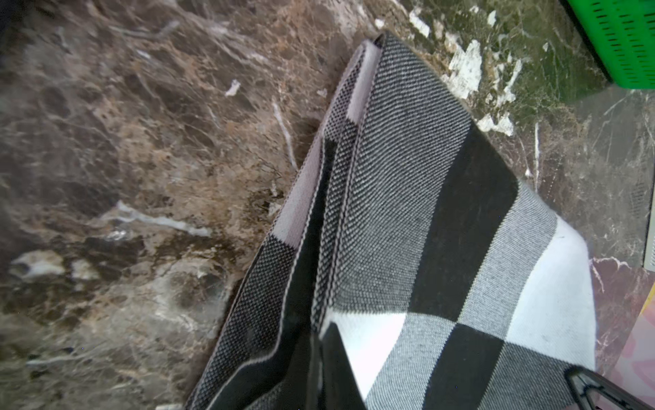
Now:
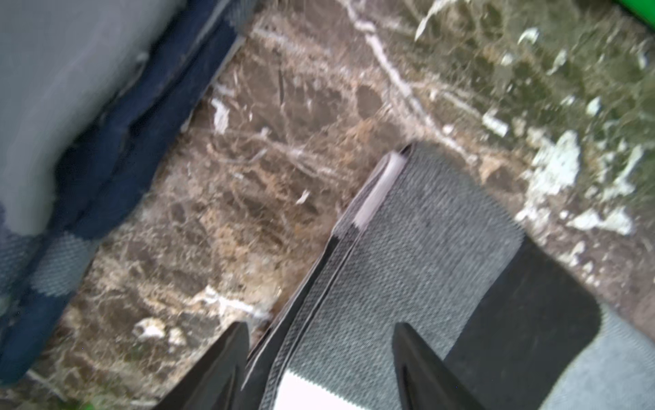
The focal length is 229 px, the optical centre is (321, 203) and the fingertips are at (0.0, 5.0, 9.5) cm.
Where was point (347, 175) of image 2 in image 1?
[282, 64]
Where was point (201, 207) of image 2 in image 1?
[92, 95]
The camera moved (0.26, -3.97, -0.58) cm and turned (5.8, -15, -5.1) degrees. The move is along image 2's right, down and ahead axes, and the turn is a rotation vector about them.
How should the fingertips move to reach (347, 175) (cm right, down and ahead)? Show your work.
Match in image 1: (282, 64)
Lens distortion: small, but non-square pixels can throw off triangulation
Depth by eye ≈ 13.1 cm
Right of the camera = (x − centre x) × depth / focal length = (347 − 321) × 13.1 / 229 = 1.5 cm
Down from the camera = (y − centre y) × depth / focal length = (175 − 203) × 13.1 / 229 = -1.6 cm
From the fingertips = (right, down, depth) − fingertips = (1.5, -1.6, 13.1) − (0.0, 5.0, 9.5) = (1.5, -6.6, 3.6) cm
Is that point where the fingertips would close? no
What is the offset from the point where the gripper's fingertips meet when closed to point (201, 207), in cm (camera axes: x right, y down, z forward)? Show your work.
Match in image 1: (92, 95)
Lens distortion: small
Without the rotation = (92, 95) rotated by (-5.8, 15, 5.1) degrees = (201, 125)
Parallax in y = 125 − 207 = -82 px
Pixels from centre = 125 − 203 = -78 px
Depth = (focal length × move down − pixels from centre × move ahead) / parallax = (229 × (-3.97) − (-78) × (-0.58)) / (-82) = (-909.13 − 45.24) / (-82) = -954.37 / (-82) = 11.6 cm
Right of the camera = (x − centre x) × depth / focal length = (201 − 321) × 11.6 / 229 = -6.1 cm
Down from the camera = (y − centre y) × depth / focal length = (207 − 203) × 11.6 / 229 = 0.2 cm
From the fingertips = (right, down, depth) − fingertips = (-6.1, 0.2, 11.6) − (0.0, 5.0, 9.5) = (-6.1, -4.8, 2.1) cm
Is that point where the fingertips would close? no
